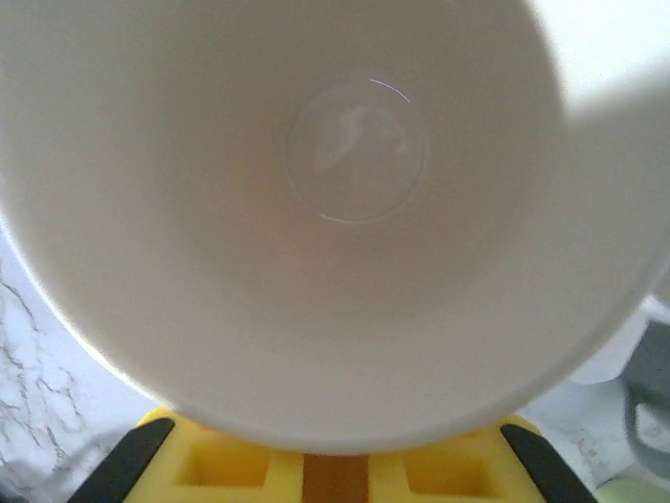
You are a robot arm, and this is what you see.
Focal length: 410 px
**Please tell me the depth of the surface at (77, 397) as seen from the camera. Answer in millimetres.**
232 millimetres

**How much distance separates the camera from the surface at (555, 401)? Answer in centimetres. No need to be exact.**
26 centimetres

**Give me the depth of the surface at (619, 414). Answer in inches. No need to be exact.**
10 inches

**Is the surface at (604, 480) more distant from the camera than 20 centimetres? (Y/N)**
Y

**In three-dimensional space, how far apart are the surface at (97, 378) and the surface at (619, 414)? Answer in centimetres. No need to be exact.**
33 centimetres

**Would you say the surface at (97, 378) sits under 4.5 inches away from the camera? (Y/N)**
N

